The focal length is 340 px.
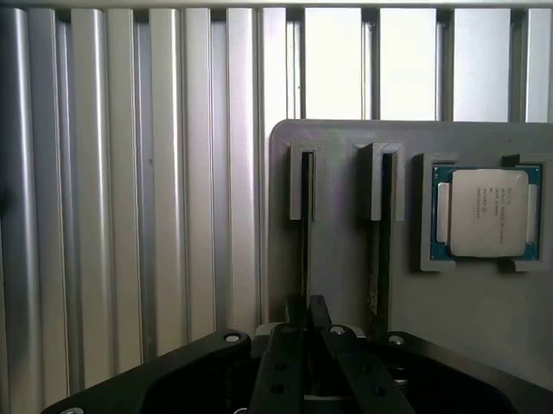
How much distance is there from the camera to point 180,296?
0.183m

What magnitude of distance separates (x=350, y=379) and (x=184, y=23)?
184mm

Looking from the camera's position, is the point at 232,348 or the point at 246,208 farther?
the point at 246,208

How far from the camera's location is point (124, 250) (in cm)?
18.2

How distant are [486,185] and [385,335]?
0.319ft

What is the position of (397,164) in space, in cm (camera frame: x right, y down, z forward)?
(5.3, -2.0, 14.8)

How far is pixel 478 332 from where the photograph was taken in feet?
0.577

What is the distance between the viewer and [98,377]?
0.183 metres

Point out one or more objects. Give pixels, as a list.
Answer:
- ram (305, 250)

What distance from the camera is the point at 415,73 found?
0.590ft

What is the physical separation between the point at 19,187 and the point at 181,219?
0.088m

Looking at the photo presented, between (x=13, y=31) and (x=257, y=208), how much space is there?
0.517 feet

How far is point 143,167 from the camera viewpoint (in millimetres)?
182

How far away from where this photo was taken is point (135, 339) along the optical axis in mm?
183

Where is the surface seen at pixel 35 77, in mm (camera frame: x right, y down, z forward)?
(-128, -71, 179)

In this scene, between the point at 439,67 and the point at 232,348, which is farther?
the point at 439,67

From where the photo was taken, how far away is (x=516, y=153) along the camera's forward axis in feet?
0.567

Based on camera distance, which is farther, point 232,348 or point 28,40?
point 28,40
